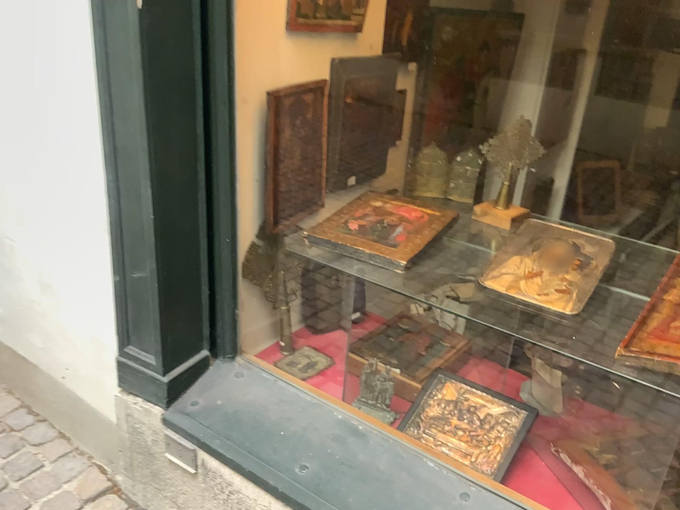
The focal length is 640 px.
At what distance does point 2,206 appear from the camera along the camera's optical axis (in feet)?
6.52

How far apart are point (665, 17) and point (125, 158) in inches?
44.2

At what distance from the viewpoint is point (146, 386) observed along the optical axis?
1.67m

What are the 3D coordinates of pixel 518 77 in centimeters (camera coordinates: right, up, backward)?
(30, 30, -109)

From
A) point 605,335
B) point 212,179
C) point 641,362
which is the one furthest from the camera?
point 212,179

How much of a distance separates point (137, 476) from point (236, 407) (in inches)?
18.8

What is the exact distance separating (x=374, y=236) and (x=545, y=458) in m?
0.66

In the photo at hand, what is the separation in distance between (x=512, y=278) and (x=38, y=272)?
1410mm

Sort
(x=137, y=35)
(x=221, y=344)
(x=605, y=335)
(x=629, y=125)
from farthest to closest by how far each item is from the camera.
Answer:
(x=221, y=344)
(x=137, y=35)
(x=605, y=335)
(x=629, y=125)

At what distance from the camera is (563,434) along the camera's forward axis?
155 cm

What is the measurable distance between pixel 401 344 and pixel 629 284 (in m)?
0.88

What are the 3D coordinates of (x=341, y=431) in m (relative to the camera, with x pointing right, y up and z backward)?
(0.00, -0.42, -1.52)

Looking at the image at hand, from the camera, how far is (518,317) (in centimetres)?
128

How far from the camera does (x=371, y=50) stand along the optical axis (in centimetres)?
176

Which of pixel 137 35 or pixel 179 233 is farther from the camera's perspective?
pixel 179 233

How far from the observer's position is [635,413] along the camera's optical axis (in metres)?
1.13

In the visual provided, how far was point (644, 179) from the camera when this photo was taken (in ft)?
3.24

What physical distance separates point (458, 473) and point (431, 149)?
0.70 m

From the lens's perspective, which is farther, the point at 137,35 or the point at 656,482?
the point at 137,35

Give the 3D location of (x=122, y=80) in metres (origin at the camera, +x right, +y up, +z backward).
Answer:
(-0.48, 0.38, -1.41)

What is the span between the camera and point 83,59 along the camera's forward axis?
1.50m

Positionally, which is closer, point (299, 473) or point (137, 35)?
point (137, 35)

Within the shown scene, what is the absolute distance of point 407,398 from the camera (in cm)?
162
